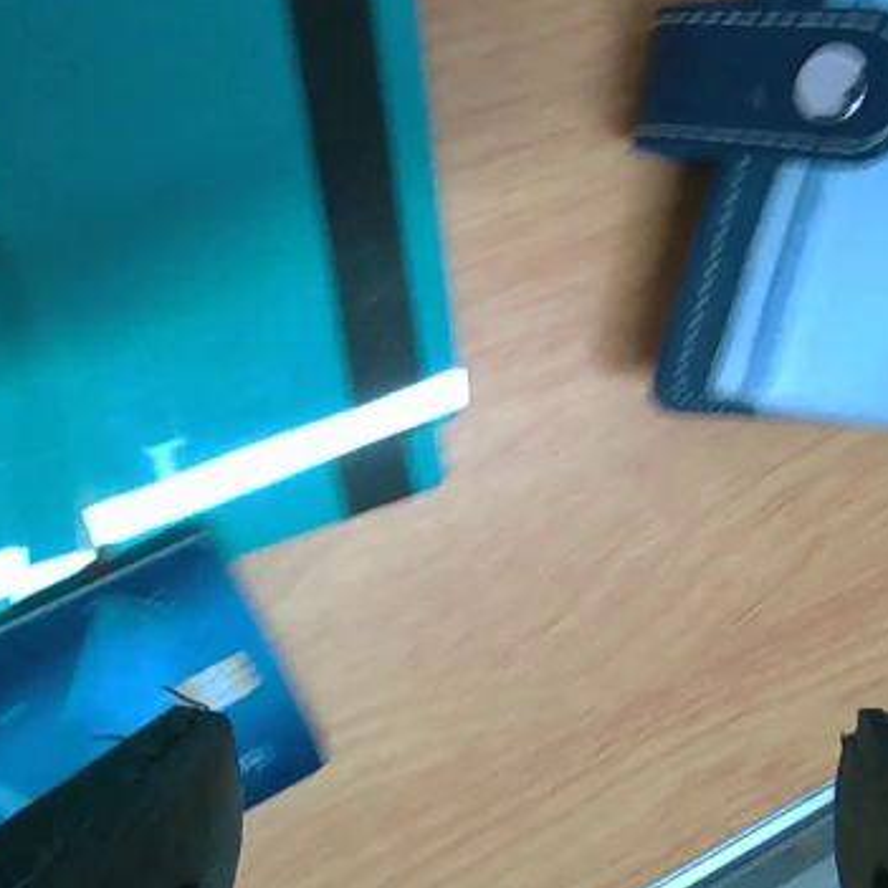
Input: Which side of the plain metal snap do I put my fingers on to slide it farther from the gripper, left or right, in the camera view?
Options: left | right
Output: left
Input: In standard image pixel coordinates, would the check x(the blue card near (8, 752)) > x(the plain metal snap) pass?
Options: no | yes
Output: no
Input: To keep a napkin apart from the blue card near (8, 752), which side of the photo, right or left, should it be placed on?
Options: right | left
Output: right
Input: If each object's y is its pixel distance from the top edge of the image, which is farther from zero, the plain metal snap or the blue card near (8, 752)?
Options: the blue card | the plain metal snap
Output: the blue card
